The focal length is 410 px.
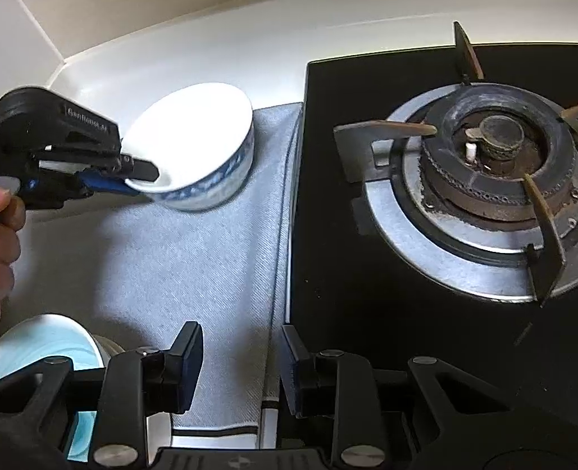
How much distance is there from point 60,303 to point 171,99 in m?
0.21

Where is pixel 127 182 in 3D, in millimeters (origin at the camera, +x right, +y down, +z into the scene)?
(-121, -40, 300)

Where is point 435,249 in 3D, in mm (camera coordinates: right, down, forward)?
(99, 10, 272)

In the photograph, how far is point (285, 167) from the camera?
319 millimetres

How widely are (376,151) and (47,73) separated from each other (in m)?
0.49

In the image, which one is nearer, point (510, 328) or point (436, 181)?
point (510, 328)

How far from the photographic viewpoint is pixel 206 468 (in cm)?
5.4

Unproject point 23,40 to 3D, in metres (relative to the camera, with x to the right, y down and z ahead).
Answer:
(-0.364, -0.279, 0.459)

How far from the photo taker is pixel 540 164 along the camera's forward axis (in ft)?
0.83

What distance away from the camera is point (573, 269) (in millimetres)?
232

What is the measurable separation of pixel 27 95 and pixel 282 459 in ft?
0.77

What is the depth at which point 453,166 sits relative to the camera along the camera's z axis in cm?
26.0

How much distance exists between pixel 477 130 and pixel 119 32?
47.9 centimetres

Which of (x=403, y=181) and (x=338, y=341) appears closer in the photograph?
(x=338, y=341)

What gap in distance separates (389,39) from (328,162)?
0.20 metres

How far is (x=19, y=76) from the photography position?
0.46 meters

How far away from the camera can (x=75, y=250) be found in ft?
1.21

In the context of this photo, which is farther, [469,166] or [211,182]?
[211,182]

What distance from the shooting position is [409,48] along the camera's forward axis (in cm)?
40.9

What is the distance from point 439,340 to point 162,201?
22.5 centimetres

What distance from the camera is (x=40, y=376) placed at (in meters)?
0.07

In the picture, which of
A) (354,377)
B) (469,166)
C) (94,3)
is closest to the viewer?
(354,377)

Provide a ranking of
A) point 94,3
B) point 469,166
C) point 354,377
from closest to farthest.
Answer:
point 354,377 < point 469,166 < point 94,3
